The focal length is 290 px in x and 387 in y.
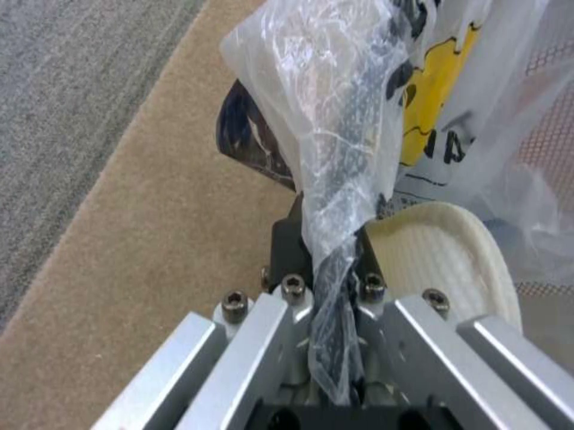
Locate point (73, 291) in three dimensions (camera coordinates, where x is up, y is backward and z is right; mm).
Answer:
(-65, -330, -244)

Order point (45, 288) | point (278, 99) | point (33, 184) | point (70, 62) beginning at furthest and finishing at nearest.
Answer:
point (70, 62) > point (33, 184) > point (45, 288) > point (278, 99)

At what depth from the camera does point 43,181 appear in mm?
371

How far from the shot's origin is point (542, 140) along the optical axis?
173 millimetres

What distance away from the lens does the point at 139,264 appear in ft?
1.16

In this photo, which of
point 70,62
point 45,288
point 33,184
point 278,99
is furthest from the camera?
point 70,62

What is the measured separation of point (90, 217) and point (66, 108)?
14.6 cm

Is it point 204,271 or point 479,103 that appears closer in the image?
point 479,103

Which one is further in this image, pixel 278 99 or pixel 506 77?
pixel 506 77

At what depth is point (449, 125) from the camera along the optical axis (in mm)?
162

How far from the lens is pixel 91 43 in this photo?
1.489 feet

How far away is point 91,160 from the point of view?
39.0cm

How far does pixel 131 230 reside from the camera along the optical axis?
363mm

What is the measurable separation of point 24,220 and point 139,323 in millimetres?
178

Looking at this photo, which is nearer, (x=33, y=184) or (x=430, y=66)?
(x=430, y=66)

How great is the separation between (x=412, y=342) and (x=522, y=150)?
158mm

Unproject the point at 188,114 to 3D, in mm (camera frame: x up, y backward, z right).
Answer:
(113, -428, -143)

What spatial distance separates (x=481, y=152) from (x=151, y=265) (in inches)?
13.52

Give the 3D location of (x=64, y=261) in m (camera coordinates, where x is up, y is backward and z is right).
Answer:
(-0.040, -0.339, -0.261)

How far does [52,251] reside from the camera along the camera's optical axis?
346 mm

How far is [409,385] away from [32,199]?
0.45 metres

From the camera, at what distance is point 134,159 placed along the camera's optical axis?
0.39m

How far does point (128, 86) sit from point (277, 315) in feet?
1.50
